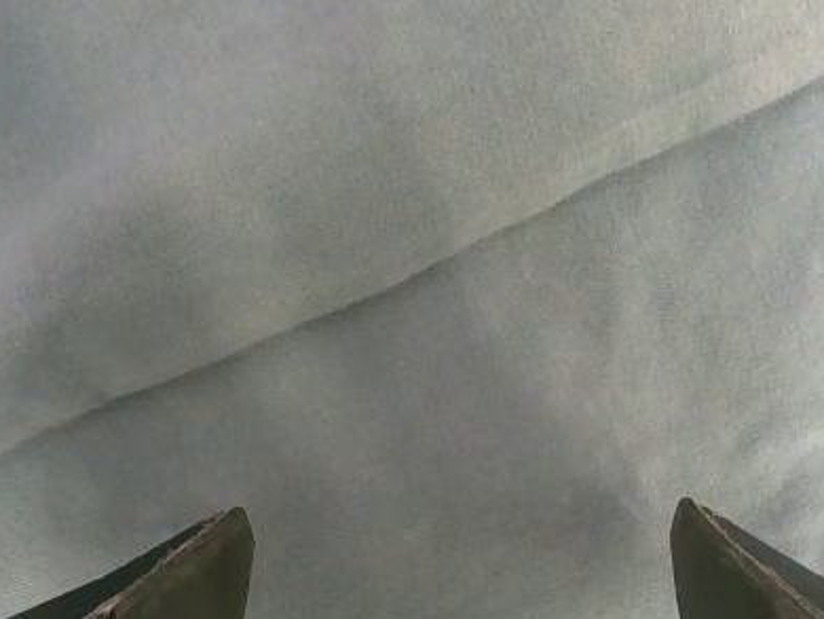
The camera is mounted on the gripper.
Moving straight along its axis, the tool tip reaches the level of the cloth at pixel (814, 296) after 4.0 cm.
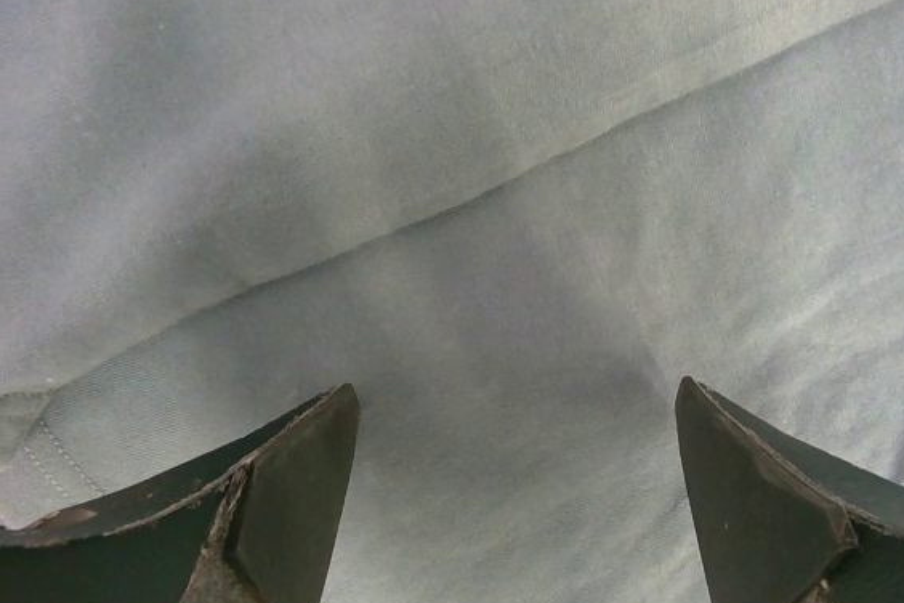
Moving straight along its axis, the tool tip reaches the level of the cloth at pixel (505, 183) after 3.9 cm.
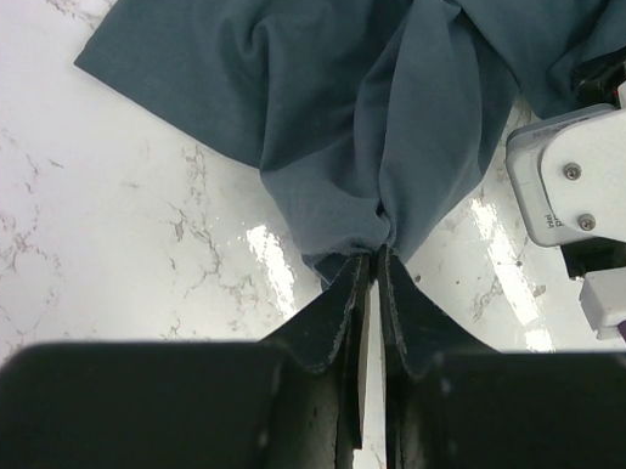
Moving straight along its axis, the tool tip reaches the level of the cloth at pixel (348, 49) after 17.5 cm.
